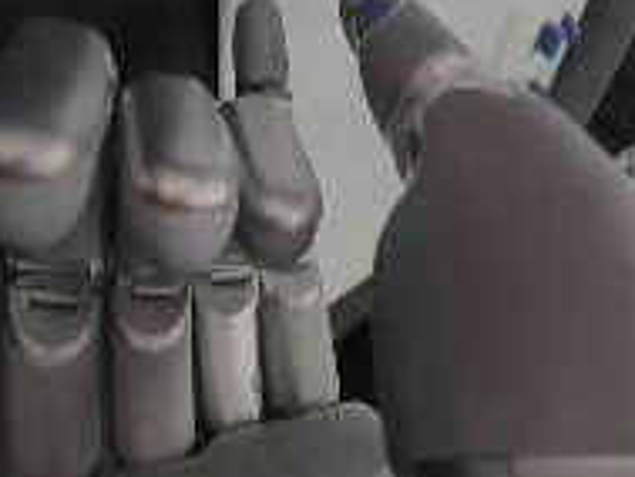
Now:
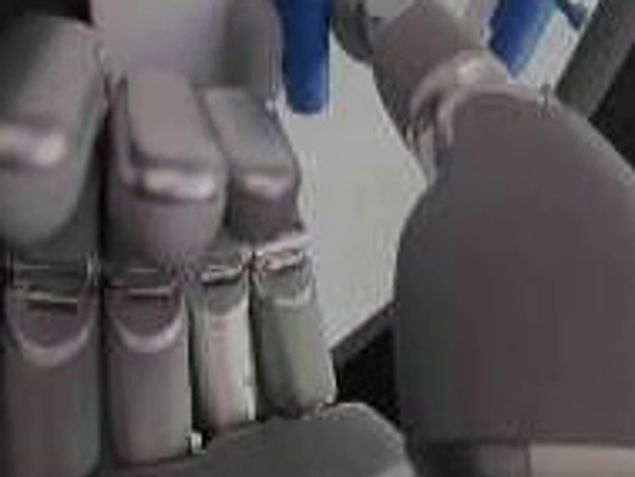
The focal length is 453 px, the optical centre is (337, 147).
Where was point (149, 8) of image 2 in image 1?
out of view
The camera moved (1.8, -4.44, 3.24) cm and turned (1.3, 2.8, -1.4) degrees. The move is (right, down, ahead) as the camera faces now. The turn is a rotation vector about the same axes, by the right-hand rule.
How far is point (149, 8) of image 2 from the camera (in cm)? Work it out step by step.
Same point in image 1: out of view, so can't triangulate
Depth ≈ 9.8 cm
